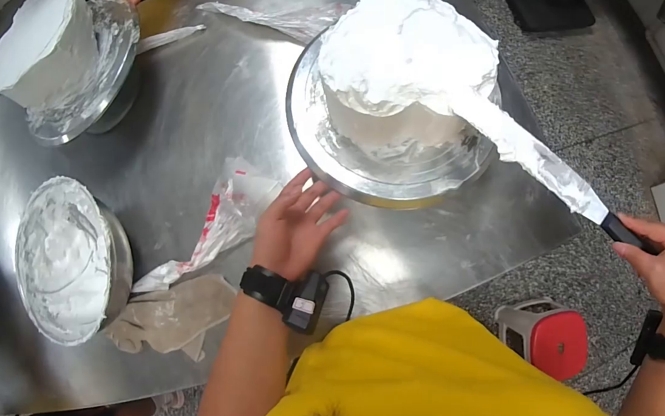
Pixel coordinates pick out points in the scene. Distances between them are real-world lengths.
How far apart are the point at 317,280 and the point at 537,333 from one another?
3.004 ft

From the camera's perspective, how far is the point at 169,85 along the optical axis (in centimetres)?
63.5

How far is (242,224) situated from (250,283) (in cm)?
15.5

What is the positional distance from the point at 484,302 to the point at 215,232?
1.073 m

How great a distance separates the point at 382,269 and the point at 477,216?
17.4 cm

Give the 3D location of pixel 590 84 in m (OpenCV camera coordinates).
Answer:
(1.159, -0.567, 1.334)

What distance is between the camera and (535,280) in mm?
1247

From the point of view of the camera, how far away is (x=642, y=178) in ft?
4.079

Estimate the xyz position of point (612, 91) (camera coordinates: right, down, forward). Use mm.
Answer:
(1279, -542, 1312)

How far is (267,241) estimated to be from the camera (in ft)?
1.343

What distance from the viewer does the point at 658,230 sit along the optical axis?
260 millimetres

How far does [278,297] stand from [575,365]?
1078 millimetres

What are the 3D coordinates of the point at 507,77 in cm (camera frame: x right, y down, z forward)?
(31.4, -24.0, 59.9)

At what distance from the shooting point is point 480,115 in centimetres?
33.8

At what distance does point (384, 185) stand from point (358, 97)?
0.132m

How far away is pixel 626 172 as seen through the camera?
4.156 ft

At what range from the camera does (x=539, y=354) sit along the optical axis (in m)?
0.987

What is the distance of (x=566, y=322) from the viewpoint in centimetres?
95.1
